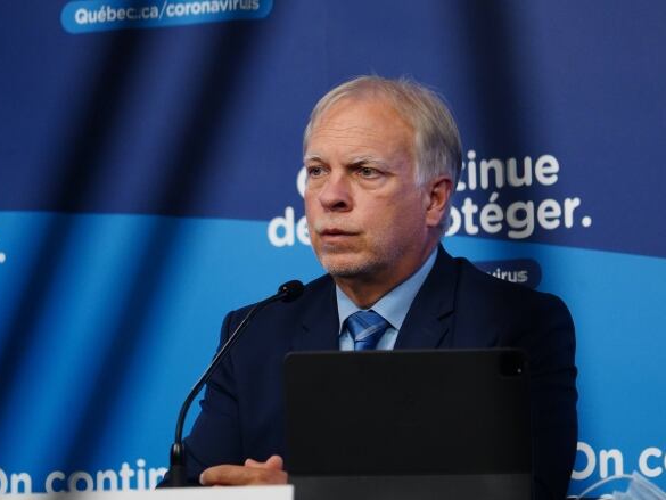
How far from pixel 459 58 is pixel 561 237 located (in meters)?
0.59

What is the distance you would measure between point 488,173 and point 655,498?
11.7ft

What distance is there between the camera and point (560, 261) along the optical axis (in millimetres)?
6905

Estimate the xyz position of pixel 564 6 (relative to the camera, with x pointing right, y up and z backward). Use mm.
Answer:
(625, 659, -6987)

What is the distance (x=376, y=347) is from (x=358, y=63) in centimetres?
197

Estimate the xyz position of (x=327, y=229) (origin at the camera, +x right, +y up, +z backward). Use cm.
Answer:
(-1, 4, -543)

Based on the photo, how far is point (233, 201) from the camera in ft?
24.4

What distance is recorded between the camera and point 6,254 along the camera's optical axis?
7826 millimetres

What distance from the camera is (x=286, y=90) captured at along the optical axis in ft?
24.2

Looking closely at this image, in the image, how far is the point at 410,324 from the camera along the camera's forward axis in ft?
17.6

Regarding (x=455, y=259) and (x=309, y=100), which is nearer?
(x=455, y=259)

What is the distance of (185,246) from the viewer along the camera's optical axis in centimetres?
749

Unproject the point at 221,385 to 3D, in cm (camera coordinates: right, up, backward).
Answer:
(-24, -29, -557)

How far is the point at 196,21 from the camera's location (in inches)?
298

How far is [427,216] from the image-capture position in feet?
18.9

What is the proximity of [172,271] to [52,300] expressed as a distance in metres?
0.42

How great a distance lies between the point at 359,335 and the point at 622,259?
1.52 m

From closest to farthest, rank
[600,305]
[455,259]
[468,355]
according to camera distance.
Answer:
1. [468,355]
2. [455,259]
3. [600,305]

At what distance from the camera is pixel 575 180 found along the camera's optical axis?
6882mm

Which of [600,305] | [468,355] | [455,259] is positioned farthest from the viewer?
[600,305]

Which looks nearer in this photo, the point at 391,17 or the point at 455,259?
the point at 455,259

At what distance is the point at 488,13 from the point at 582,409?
3.64ft

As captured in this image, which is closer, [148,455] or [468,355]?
[468,355]
